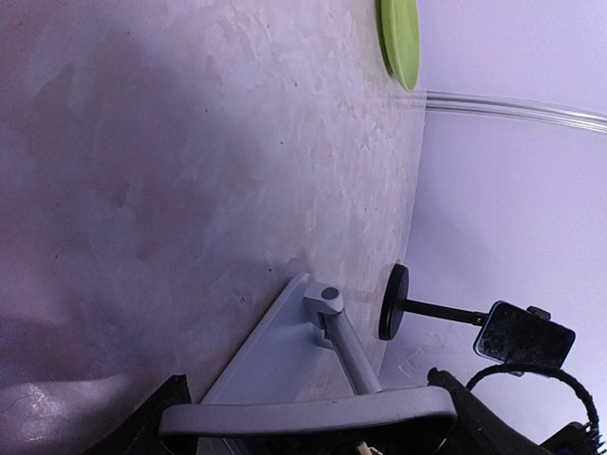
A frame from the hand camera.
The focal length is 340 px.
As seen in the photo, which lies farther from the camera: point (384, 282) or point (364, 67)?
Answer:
point (384, 282)
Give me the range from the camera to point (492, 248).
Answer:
approx. 0.55 m
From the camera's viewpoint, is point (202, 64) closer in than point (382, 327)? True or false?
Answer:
true
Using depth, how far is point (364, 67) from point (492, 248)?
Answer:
approx. 0.46 m
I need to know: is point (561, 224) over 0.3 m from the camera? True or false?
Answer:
true
